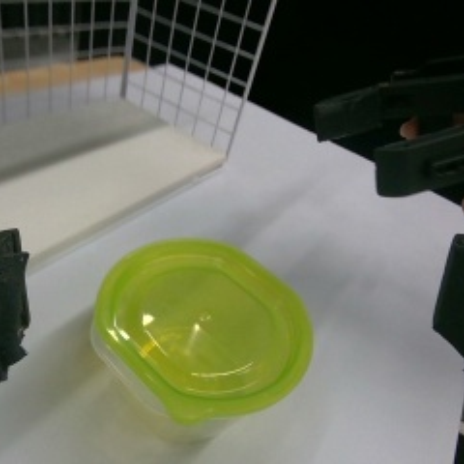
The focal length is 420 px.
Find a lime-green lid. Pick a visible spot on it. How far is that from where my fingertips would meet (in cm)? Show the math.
Where the fingertips would meet: at (227, 260), depth ≈ 11.4 cm
Lime-green lid: at (203, 323), depth ≈ 21.3 cm
Forward = object depth − fingertip depth = 21.3 − 11.4 = 9.9 cm
Right of the fingertips ≈ -0.3 cm
Down from the fingertips ≈ 3.9 cm
Total distance = √(forward² + right² + down²) = √(9.9² + (-0.3)² + 3.9²) = 10.6 cm
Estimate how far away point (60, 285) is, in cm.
27.8
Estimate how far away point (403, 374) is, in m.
0.286
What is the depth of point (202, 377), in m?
0.188
